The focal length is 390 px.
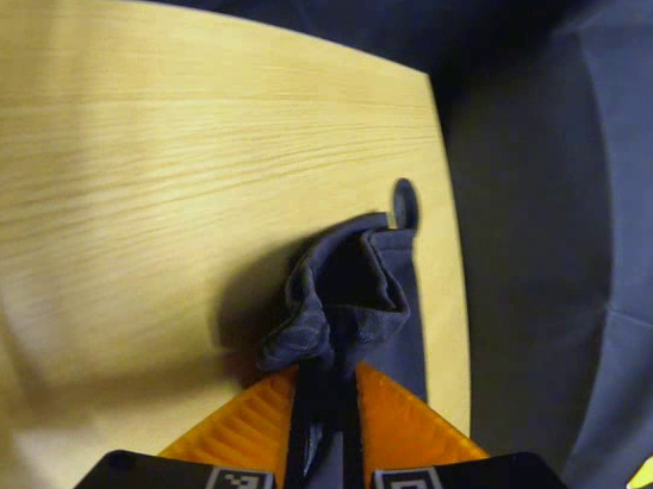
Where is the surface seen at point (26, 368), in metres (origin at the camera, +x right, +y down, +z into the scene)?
(-0.106, 0.052, 0.097)

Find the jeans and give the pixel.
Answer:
(349, 294)

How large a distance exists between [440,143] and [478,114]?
2.22 inches

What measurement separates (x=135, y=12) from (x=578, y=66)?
37.0 cm

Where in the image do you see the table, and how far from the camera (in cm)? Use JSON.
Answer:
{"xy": [53, 173], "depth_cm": 11.0}

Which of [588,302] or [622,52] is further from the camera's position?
[588,302]

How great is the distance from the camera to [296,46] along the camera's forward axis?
21.3 centimetres

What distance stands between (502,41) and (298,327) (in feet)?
1.224

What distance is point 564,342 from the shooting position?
373 millimetres

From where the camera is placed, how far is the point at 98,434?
114mm

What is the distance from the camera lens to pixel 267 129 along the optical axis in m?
0.194

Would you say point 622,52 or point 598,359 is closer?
point 622,52

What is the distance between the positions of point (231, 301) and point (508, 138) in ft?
1.078

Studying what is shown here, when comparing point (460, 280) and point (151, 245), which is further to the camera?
point (460, 280)

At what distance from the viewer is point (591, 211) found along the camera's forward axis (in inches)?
12.48

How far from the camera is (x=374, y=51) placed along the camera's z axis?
1.294ft

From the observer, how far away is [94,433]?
113 millimetres

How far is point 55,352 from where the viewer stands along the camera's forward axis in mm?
107

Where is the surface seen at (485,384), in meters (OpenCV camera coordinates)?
(0.218, 0.225, 0.464)
